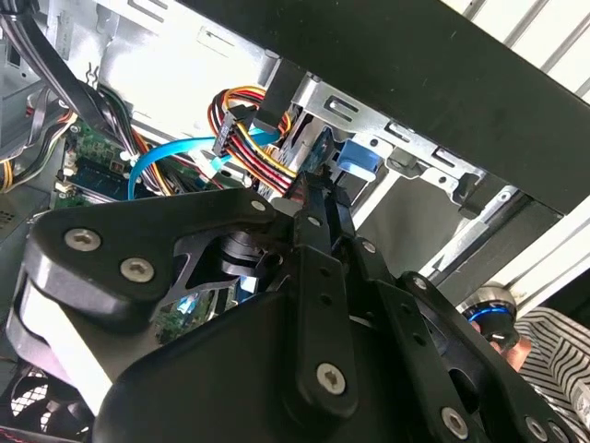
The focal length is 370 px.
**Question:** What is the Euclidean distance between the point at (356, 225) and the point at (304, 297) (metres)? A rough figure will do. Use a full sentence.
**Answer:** The vector from the point at (356, 225) to the point at (304, 297) has a length of 0.10m.

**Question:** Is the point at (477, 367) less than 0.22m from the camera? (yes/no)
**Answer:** yes

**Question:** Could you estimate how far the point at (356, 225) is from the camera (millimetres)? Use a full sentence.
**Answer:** The point at (356, 225) sits 178mm from the camera.

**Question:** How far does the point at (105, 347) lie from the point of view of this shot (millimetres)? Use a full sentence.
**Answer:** The point at (105, 347) lies at roughly 64mm from the camera.

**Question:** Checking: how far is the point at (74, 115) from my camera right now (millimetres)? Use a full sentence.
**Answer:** From where the picture was taken, the point at (74, 115) is about 275mm away.

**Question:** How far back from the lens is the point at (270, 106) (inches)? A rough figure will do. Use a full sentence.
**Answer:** The estimated depth of the point at (270, 106) from the camera is 5in.

